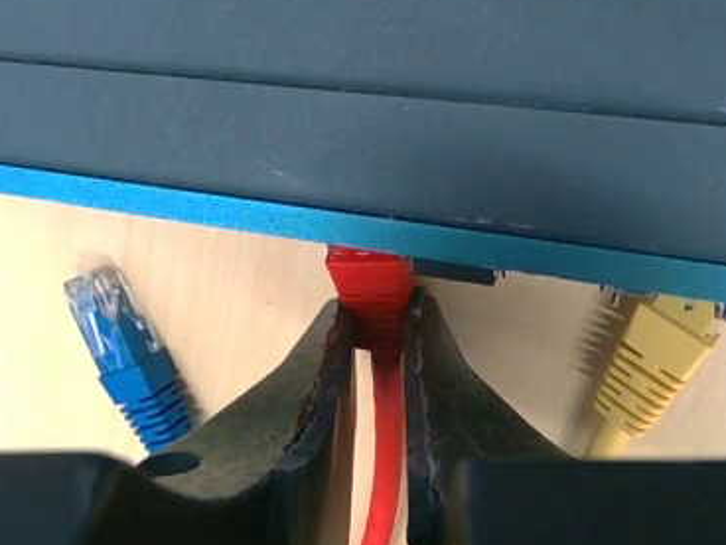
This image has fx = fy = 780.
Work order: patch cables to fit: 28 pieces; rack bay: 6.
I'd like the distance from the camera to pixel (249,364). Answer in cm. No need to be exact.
17
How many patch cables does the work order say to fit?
The work order says to fit 28 patch cables.
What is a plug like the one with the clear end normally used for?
It is used to connect a network cable to a device.
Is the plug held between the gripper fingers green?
No, it's red.
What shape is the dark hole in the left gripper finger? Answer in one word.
Oval
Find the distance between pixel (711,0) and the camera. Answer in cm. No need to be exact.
7
